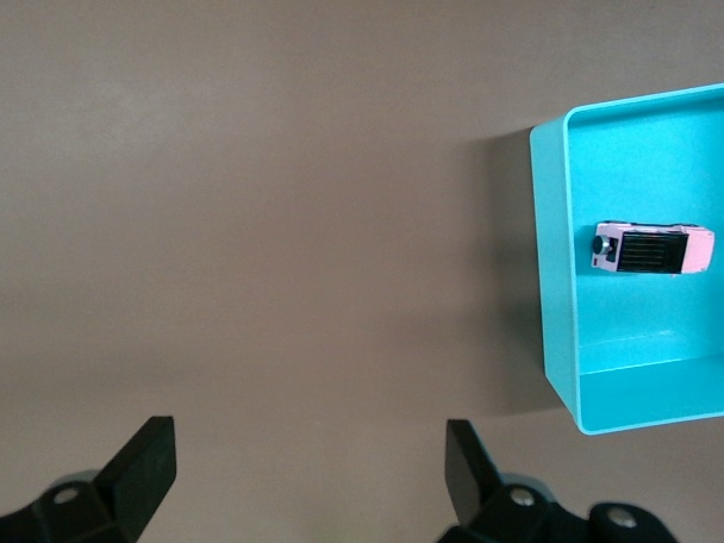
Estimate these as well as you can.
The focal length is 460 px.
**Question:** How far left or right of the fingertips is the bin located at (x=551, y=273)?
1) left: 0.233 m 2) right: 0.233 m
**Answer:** 2)

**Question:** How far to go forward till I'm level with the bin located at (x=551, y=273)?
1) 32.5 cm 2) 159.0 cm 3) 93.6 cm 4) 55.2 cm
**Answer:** 1)

